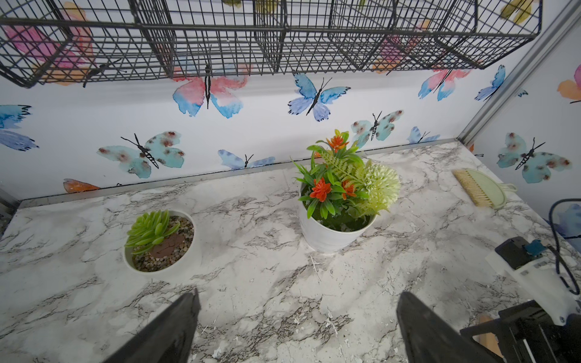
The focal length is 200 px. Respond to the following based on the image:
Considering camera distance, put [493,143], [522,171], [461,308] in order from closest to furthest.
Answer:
[461,308], [522,171], [493,143]

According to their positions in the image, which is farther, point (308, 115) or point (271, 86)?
point (308, 115)

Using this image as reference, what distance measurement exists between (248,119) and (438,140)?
0.601 meters

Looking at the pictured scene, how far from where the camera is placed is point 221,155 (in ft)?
1.558

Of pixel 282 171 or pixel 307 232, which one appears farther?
pixel 282 171

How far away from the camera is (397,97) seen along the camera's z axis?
48.5cm

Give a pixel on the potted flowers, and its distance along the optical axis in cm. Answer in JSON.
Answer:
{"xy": [339, 201], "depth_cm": 28.4}

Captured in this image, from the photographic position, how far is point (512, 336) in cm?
23.1

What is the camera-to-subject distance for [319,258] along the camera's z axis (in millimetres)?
384

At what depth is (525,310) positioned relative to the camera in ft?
0.816

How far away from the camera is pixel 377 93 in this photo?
464mm

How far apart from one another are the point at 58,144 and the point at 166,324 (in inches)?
19.06

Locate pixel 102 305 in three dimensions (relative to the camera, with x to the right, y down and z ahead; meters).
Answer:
(-0.290, 0.171, 0.307)

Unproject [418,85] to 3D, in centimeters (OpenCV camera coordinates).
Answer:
(29.3, -21.8, 47.6)

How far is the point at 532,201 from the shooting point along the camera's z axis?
54.4 centimetres

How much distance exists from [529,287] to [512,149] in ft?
1.634

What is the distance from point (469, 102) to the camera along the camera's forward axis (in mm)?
564

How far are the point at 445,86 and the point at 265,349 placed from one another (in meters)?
0.646
